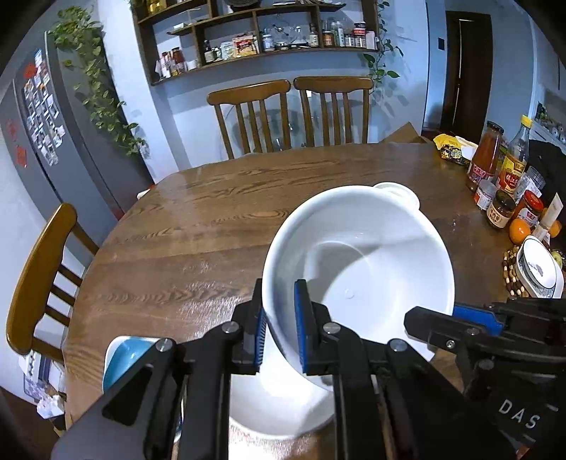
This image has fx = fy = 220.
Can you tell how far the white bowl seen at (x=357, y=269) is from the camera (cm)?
Roughly 14.4 cm.

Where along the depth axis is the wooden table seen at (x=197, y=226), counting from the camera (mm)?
Roughly 395 mm.

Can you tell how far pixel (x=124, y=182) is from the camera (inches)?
Roughly 39.6 in.

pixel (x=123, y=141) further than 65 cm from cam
Yes.

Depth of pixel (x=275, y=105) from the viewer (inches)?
Roughly 42.8 in.

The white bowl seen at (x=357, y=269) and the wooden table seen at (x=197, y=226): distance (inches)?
Roughly 13.1 in.

